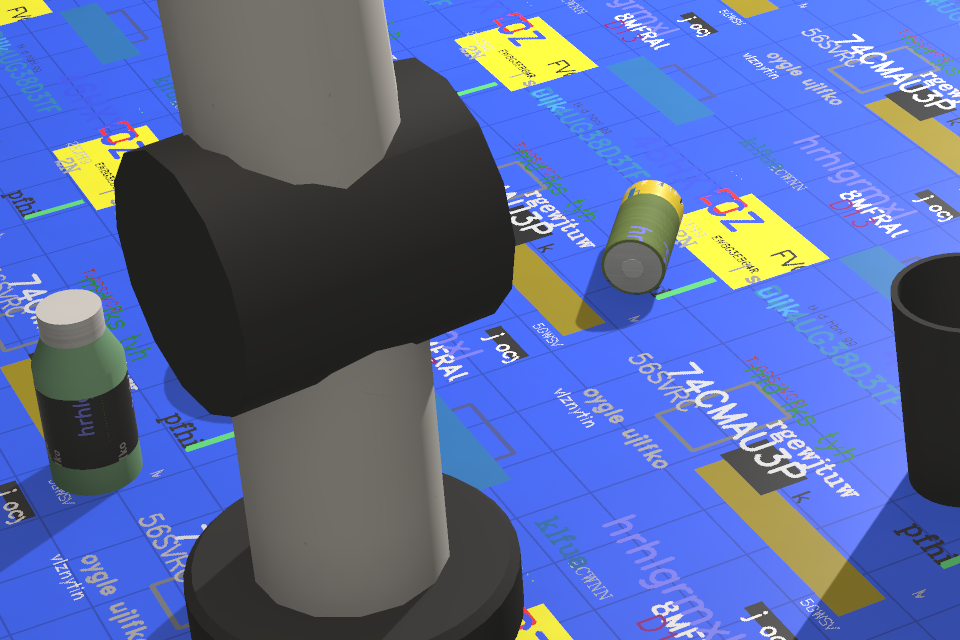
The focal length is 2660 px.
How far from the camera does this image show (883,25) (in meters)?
1.590

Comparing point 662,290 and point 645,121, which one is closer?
point 662,290

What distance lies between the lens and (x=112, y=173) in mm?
1500

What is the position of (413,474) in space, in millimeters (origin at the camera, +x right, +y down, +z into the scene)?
(-27, 62, 1076)

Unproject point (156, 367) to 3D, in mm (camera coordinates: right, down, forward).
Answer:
(-161, 24, 1329)

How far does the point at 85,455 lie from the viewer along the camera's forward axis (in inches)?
48.34

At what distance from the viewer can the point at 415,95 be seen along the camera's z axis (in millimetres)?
1026

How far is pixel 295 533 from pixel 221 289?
13.8 centimetres

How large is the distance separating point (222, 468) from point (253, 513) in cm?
16.1

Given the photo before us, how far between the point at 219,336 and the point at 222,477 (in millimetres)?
254

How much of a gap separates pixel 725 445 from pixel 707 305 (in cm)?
12.2

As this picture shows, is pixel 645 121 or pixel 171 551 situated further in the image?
pixel 645 121

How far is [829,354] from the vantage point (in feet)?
4.259

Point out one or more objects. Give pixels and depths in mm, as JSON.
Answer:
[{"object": "battery", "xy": [642, 237], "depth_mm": 1340}]

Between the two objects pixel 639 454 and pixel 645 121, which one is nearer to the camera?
pixel 639 454

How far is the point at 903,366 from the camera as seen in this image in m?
1.163

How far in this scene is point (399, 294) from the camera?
3.317 feet

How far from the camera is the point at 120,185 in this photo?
3.412 ft
